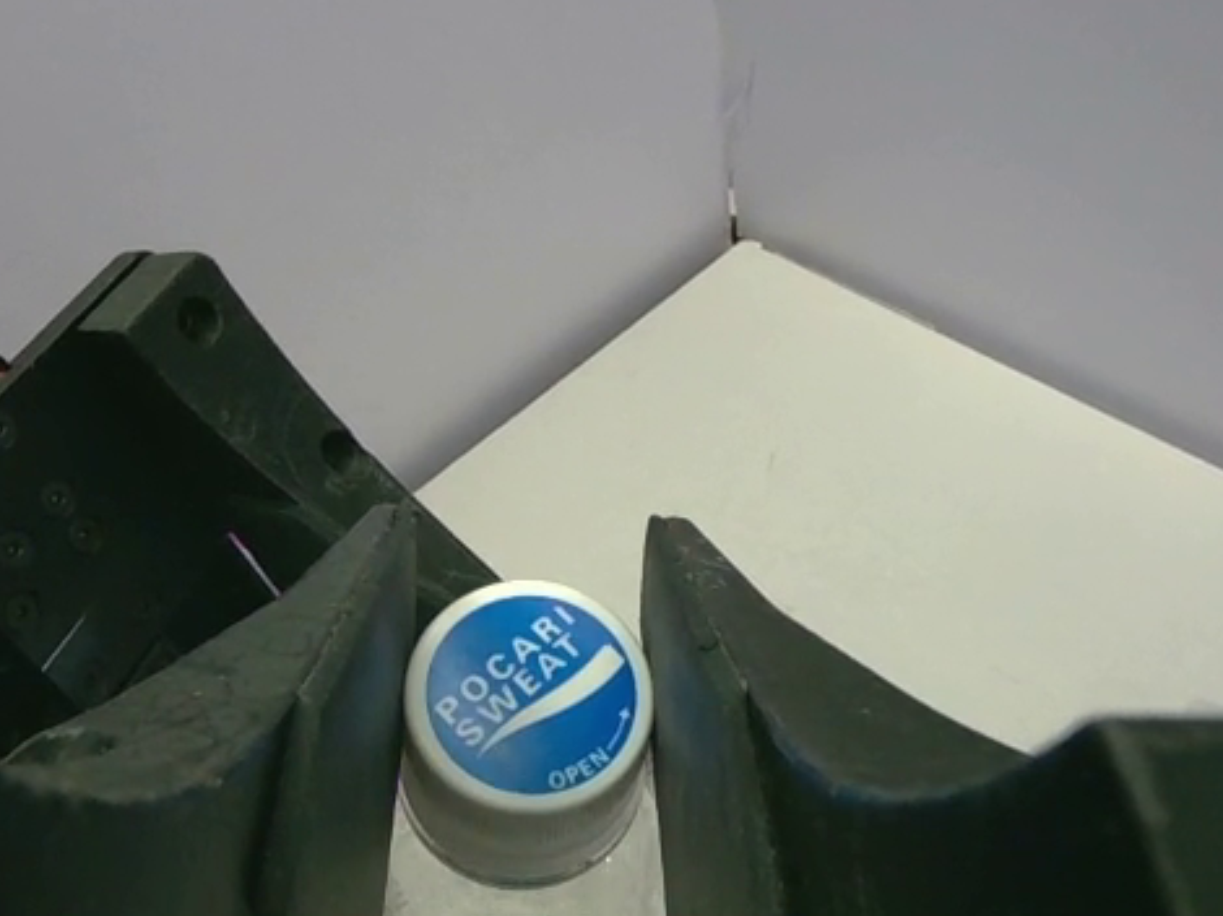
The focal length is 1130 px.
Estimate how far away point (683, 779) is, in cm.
10.5
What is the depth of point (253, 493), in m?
0.183
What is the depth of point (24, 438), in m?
0.168
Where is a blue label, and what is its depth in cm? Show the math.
Location: (529, 672)
Edge pixels: (428, 694), (636, 694)
Size in the image = 636 - 428 = 208 px
Real size ≈ 2.4 cm
Depth = focal length · real size / size in the image = 1130 · 2.4 / 208 = 13.0 cm
